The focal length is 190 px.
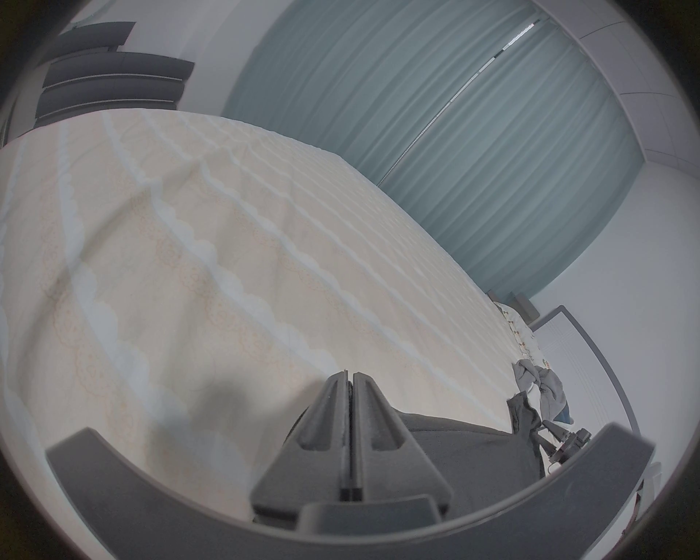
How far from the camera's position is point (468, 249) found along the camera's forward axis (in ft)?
4.421

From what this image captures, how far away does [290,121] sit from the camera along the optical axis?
1.232 metres

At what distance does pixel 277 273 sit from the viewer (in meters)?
0.148

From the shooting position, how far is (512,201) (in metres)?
1.065

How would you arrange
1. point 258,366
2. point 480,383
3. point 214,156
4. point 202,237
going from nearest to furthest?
point 258,366
point 202,237
point 214,156
point 480,383

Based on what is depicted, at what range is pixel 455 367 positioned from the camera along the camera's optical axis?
0.231m

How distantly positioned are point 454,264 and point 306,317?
3.260 ft

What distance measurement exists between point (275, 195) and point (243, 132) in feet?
0.983

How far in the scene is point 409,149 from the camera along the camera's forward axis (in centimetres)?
112.1

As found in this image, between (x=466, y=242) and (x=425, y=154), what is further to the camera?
(x=466, y=242)

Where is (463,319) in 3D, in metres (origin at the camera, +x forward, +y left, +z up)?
(0.396, -0.266, -0.091)

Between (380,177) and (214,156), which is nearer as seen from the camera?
(214,156)

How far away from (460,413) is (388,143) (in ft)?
4.900

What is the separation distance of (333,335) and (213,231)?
0.127 meters

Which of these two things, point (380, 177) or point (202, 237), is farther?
point (380, 177)

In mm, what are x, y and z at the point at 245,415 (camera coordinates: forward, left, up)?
(74, 51, -66)

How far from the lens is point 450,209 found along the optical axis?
1244mm

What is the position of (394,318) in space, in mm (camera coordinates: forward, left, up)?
(212, -52, -45)

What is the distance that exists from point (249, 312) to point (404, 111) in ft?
5.055

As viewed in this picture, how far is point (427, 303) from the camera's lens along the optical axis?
1.006 ft

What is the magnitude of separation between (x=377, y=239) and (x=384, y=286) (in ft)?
0.449

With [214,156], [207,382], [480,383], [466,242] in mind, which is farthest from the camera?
[466,242]

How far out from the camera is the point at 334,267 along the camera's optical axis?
204 millimetres
